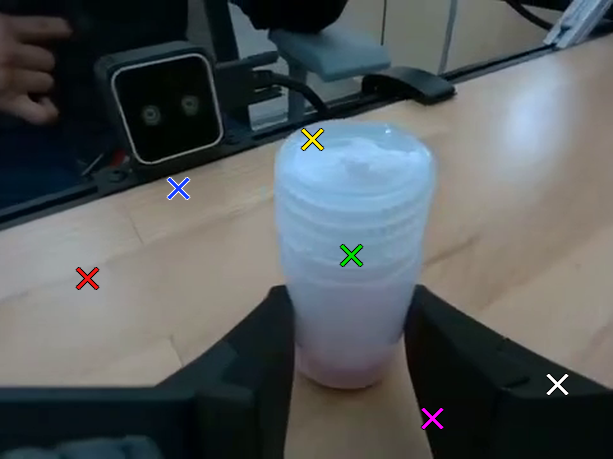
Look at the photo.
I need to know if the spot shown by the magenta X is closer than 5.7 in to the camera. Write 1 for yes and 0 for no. 1
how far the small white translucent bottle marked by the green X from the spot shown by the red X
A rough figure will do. approx. 4 in
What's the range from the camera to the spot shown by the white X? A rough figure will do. approx. 2 in
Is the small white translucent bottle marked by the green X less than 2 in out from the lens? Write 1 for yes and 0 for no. 0
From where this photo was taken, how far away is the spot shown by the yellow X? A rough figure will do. approx. 4 in
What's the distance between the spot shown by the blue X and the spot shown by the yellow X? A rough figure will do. approx. 5 in
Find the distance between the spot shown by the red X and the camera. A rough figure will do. approx. 6 in
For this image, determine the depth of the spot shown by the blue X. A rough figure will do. approx. 8 in
